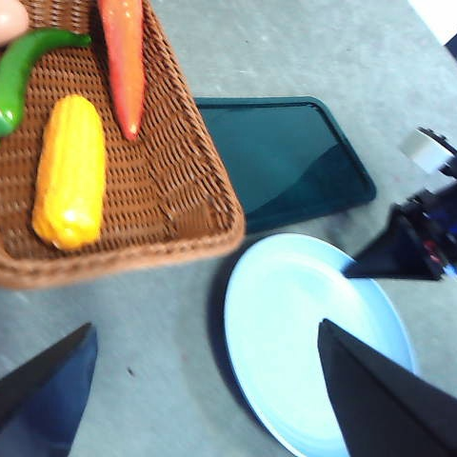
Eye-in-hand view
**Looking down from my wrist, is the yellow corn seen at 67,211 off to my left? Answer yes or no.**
Yes

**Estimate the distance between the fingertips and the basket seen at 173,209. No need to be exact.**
Something like 0.26 m.

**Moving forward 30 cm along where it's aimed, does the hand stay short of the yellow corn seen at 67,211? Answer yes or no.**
No

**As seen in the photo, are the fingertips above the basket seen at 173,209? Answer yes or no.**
No.

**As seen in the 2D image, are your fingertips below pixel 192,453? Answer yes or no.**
No.

